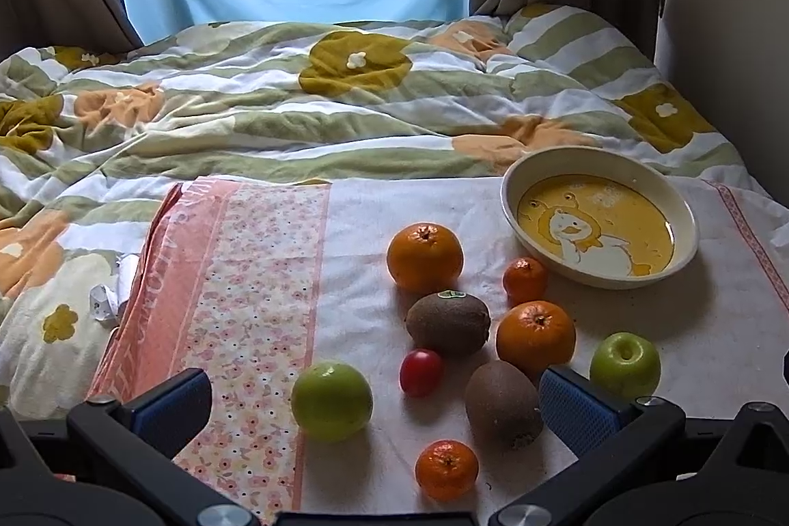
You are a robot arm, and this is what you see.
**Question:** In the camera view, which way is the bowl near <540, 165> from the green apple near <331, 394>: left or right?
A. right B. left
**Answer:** A.

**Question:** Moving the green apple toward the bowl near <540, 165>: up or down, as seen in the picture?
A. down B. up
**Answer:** B.

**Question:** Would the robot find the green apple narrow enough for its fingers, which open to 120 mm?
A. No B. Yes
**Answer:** B.

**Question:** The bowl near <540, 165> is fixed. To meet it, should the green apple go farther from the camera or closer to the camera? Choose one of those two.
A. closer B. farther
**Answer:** B.

